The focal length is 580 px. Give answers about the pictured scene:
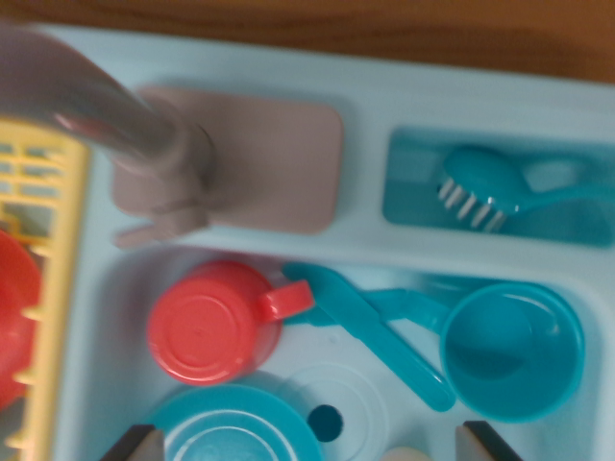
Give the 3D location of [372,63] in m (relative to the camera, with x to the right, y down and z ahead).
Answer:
(0.024, -0.067, 0.229)

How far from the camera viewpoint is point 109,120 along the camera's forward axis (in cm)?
13.4

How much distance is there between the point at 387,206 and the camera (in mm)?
255

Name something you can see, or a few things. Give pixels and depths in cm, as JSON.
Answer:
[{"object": "teal saucepan", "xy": [509, 351], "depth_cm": 28.5}, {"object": "light blue toy sink", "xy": [115, 317], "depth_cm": 25.1}, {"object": "upturned red cup", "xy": [211, 327], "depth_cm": 24.7}, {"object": "grey faucet", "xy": [125, 125], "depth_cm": 14.3}, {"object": "teal plate", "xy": [235, 432], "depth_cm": 28.6}, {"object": "teal knife", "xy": [370, 331], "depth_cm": 28.4}]

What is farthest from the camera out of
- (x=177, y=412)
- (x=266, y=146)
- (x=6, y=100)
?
(x=177, y=412)

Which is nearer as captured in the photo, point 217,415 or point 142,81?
point 142,81

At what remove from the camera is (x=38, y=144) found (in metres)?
0.249

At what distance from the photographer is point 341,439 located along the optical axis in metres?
0.292

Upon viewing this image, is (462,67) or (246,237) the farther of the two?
(462,67)

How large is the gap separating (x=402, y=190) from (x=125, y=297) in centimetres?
13.2

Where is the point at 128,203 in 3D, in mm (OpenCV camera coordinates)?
(-66, -12, 212)

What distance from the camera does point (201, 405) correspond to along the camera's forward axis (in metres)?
0.282

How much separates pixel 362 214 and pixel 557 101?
0.087 m

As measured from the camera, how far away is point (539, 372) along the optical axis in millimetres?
267

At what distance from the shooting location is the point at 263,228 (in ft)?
0.710

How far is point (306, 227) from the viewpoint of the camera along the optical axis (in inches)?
8.54

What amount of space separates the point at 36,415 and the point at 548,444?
0.711 ft

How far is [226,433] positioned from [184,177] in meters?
0.155
